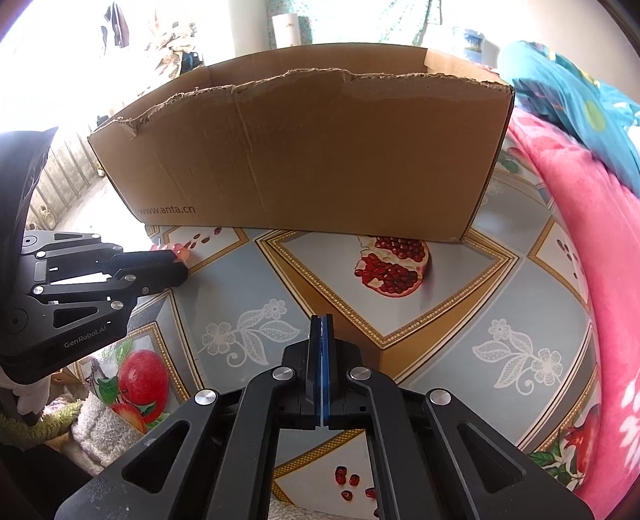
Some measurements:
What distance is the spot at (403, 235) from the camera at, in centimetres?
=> 16.8 cm.
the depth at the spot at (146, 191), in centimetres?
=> 17.4 cm.
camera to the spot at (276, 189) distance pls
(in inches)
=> 6.1 in.
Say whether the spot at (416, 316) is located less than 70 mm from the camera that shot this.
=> Nope.
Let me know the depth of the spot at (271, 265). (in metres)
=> 0.170 m.
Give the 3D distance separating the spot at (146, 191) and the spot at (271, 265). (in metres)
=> 0.132 m.
